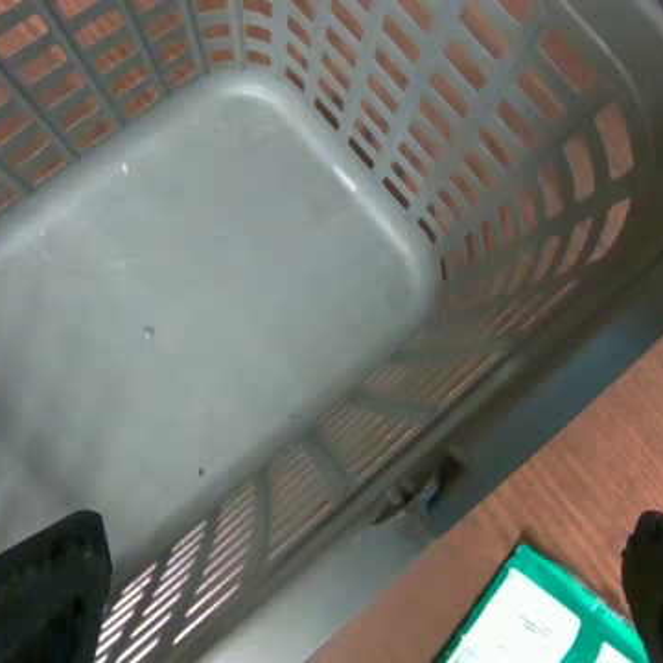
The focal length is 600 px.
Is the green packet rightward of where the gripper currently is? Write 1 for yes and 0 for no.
1

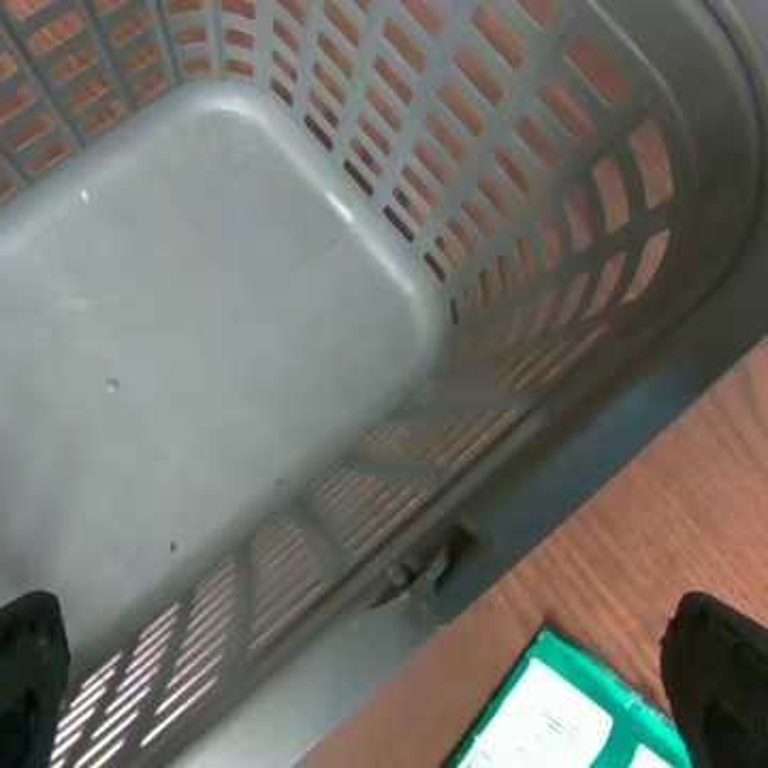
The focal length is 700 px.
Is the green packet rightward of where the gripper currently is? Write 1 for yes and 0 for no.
1

